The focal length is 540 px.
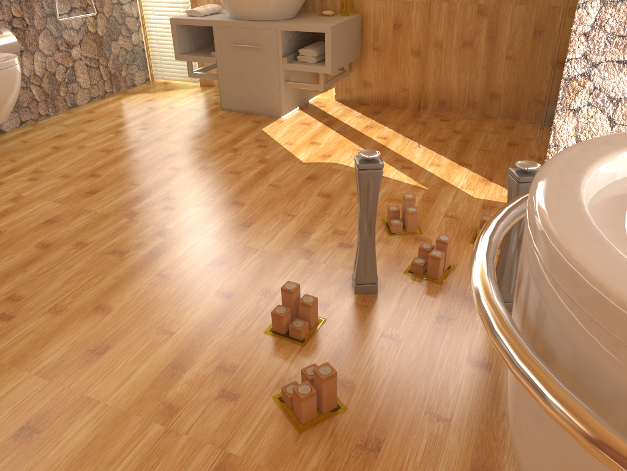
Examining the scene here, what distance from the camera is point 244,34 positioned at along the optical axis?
3346mm

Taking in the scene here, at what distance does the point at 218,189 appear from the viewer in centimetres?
255

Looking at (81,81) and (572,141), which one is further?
(81,81)

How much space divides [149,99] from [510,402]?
3.59 m

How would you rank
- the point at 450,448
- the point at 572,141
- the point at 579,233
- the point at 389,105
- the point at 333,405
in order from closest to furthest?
the point at 579,233
the point at 450,448
the point at 333,405
the point at 572,141
the point at 389,105

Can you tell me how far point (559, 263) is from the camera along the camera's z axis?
0.70 m

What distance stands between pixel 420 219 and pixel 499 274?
628 mm

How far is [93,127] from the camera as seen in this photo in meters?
3.39

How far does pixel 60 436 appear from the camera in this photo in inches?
51.6

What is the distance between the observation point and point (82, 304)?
178cm

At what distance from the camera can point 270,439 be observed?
1294mm

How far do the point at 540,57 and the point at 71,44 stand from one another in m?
2.96

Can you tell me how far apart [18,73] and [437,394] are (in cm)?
262

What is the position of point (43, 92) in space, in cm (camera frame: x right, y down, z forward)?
(-174, -92, 350)

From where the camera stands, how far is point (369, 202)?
1644mm

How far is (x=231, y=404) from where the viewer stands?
1.39m

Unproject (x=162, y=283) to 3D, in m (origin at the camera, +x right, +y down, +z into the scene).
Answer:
(-0.52, 0.16, 1.88)

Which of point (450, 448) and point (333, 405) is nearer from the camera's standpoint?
point (450, 448)

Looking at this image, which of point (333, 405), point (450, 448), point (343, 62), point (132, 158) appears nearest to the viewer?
point (450, 448)

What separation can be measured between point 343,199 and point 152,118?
172 centimetres

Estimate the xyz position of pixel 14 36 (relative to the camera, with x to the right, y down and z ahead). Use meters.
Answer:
(-1.71, -1.14, 3.11)

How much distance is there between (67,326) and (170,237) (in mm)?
585
